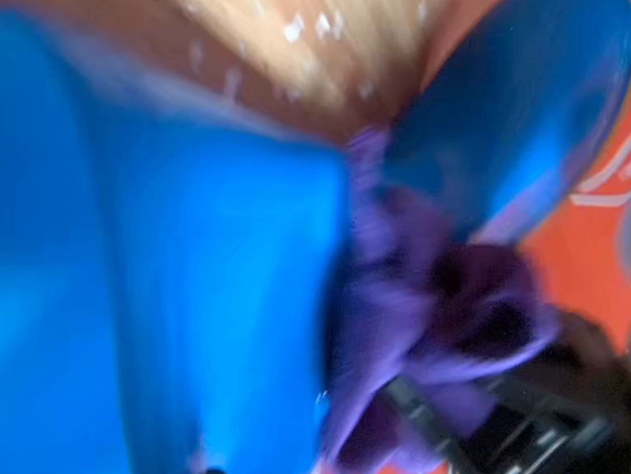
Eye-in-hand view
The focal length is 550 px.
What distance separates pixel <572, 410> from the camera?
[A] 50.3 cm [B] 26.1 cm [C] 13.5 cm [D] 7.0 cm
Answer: [B] 26.1 cm
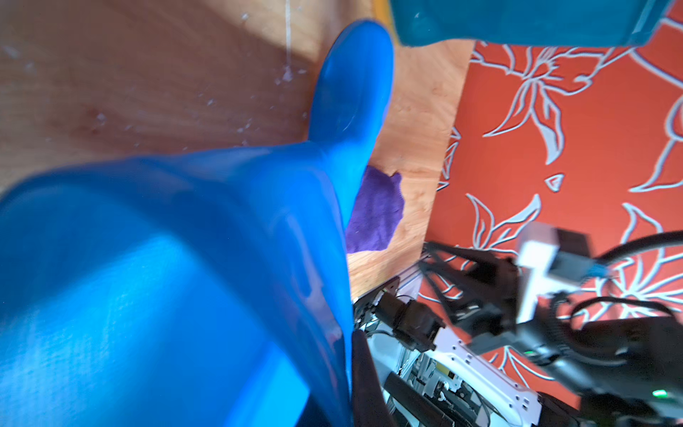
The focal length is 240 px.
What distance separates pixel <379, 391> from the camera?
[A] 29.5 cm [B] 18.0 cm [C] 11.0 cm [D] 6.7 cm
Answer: [D] 6.7 cm
